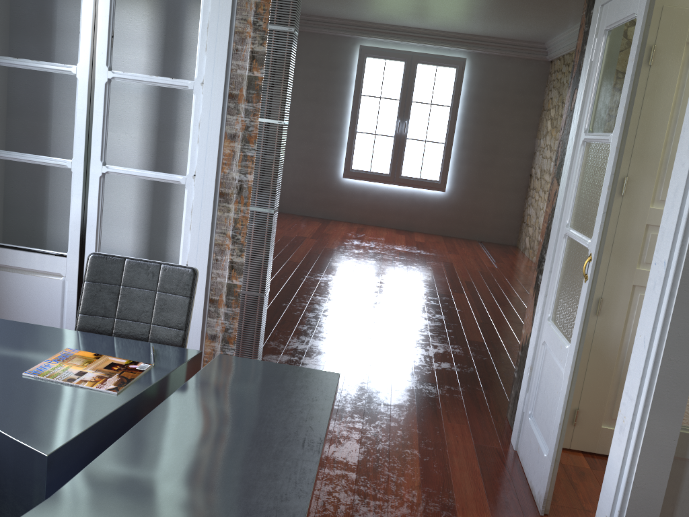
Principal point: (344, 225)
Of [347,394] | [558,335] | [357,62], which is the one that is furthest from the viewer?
[357,62]

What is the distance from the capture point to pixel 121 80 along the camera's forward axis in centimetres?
271

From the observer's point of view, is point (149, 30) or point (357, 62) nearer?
point (149, 30)

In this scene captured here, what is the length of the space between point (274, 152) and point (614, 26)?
1.54m

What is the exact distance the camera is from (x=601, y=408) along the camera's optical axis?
305 cm

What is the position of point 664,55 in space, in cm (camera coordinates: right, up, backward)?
(148, 78, -276)

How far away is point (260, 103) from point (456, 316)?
3.19 meters

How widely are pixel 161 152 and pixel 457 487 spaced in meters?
2.17

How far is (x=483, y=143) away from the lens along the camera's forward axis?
354 inches

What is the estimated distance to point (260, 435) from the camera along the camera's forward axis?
162cm

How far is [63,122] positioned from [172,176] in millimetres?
827

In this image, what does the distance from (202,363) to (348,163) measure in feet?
21.2

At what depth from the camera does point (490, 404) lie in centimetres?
353

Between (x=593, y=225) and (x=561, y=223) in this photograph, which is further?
(x=561, y=223)

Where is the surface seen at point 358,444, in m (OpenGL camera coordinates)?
(0.07, -1.07, -2.90)

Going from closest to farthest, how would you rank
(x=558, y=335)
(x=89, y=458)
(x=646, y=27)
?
(x=89, y=458) → (x=646, y=27) → (x=558, y=335)

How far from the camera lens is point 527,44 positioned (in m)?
8.60

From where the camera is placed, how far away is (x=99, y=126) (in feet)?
8.99

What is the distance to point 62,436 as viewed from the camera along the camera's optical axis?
4.91 feet

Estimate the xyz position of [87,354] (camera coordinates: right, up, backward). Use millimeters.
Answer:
(-848, -426, -1963)

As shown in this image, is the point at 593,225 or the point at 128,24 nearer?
the point at 593,225

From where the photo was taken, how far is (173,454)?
58.4 inches

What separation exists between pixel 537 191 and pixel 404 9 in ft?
10.3
